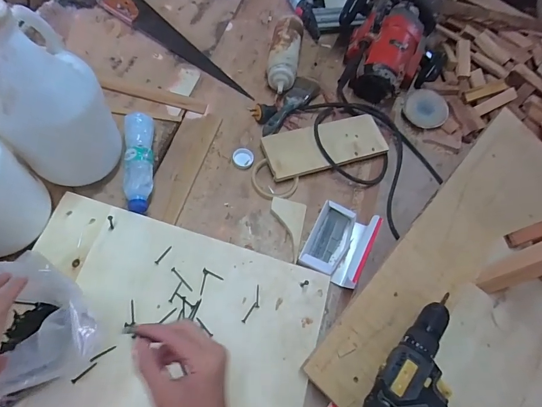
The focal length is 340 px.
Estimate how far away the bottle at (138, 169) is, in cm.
61.5
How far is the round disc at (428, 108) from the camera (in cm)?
77.5
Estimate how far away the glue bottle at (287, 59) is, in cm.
76.2
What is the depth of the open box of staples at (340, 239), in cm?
60.7
